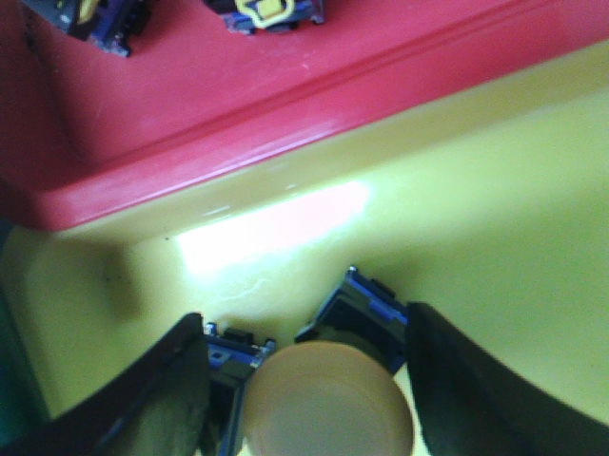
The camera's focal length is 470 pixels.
Question: Let me know the depth of the spot at (410, 77).
Answer: 13.4 centimetres

Question: For my depth test, please say which of the spot at (71, 41) and the spot at (553, 421) is the farther object.
Answer: the spot at (71, 41)

Question: what depth is the spot at (465, 441) at
Answer: 8.1 centimetres

Question: Could you figure out which of the spot at (274, 244) and the spot at (472, 66) is farther away?
Answer: the spot at (274, 244)

Question: Please tell me the depth of the spot at (225, 47) as seen from the camera.
Answer: 17.5 centimetres

Question: Length of the straight line joining the spot at (71, 41) and the spot at (553, 421)?
Answer: 20.2 centimetres

